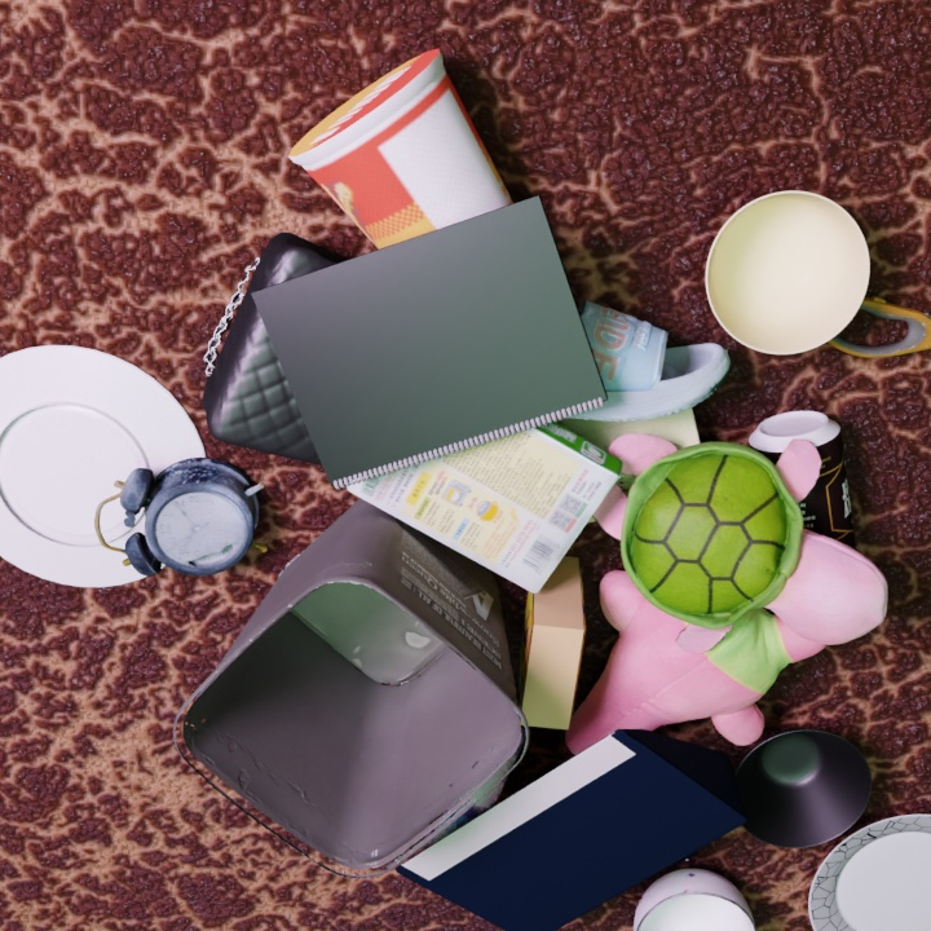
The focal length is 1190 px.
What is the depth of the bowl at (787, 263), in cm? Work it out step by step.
Endpoints: (704, 273), (870, 273)
Real size ~ 12.3 cm
Size in pixels = 870 - 704 = 166 px
Depth = focal length * real size / size in pixels = 1190 * 12.3 / 166 = 88.2 cm
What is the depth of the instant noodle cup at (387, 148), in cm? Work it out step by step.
Endpoints: (289, 158), (452, 80)
Real size ~ 12.6 cm
Size in pixels = sqrt((452 - 289)**2 + (158 - 80)**2) = 181 px
Depth = focal length * real size / size in pixels = 1190 * 12.6 / 181 = 82.8 cm
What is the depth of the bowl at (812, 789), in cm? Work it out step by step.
Endpoints: (737, 789), (872, 789)
Real size ~ 12.0 cm
Size in pixels = 872 - 737 = 135 px
Depth = focal length * real size / size in pixels = 1190 * 12.0 / 135 = 105.8 cm
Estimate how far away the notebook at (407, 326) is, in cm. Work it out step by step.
Endpoints: (290, 393), (573, 299)
Real size ~ 20.5 cm
Size in pixels = sqrt((573 - 290)**2 + (393 - 299)**2) = 298 px
Depth = focal length * real size / size in pixels = 1190 * 20.5 / 298 = 81.9 cm
